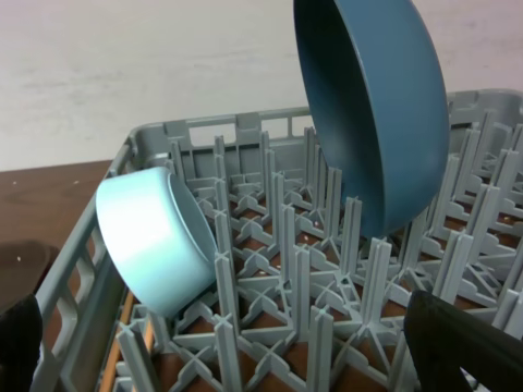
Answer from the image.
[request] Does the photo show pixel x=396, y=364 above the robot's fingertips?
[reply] no
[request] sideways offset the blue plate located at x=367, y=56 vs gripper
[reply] right by 6.8 centimeters
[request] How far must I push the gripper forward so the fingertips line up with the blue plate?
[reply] 11.0 centimeters
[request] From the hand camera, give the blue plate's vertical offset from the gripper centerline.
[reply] up by 6.1 centimeters
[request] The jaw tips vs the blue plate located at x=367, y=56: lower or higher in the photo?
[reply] lower
